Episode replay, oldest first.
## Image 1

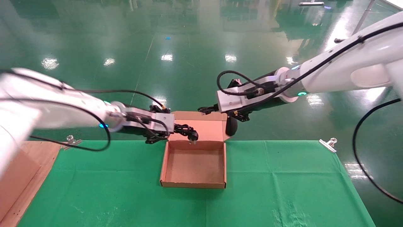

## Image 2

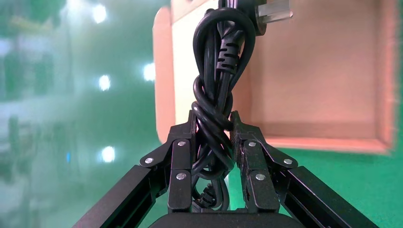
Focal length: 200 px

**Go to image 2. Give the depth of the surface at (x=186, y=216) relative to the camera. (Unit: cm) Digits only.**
7.1

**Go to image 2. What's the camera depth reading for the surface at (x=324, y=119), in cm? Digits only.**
28.3

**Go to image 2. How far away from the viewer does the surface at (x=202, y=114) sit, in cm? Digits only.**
14.0

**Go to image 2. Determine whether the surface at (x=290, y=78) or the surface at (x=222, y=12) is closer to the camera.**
surface at (x=222, y=12)

